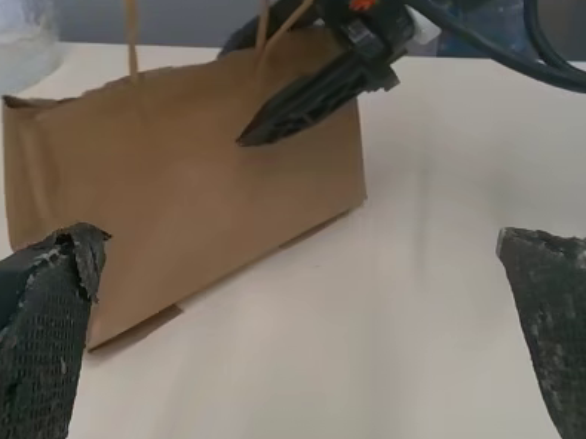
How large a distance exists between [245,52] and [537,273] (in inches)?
8.69

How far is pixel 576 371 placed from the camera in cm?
8.2

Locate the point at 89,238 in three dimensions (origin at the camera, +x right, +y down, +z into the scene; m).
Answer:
(-0.035, 0.003, 0.098)

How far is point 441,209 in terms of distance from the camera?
1.264ft

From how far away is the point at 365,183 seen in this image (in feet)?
1.355

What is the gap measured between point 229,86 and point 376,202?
149mm

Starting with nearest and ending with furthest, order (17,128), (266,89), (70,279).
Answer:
(70,279) < (17,128) < (266,89)

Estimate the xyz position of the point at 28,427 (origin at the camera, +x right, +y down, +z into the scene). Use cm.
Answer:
(-3.2, 2.5, 7.0)

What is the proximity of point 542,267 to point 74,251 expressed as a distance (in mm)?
72

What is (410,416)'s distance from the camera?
27.5cm

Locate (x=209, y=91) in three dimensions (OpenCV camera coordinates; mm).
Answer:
(-41, -63, 282)

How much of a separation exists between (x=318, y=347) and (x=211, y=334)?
0.059m

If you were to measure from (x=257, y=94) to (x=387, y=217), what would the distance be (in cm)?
13.2

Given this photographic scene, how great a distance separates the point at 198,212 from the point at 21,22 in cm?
50.7

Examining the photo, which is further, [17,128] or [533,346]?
[17,128]

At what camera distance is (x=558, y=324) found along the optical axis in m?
0.086

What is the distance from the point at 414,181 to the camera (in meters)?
0.409

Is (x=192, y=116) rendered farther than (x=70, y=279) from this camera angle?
Yes

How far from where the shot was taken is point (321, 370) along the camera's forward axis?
0.981ft

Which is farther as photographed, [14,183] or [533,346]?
[14,183]

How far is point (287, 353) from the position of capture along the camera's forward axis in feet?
1.014

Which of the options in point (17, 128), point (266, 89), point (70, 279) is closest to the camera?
point (70, 279)

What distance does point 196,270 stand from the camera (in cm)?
32.4
